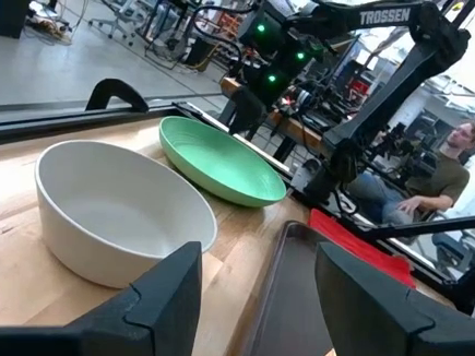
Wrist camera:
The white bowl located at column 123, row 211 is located 313 mm from the end effector's fingertips.
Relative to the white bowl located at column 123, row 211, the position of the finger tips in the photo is lower.
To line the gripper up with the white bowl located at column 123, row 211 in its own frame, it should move 131 mm to the left and 91 mm down.
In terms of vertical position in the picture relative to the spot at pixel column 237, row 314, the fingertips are further up.
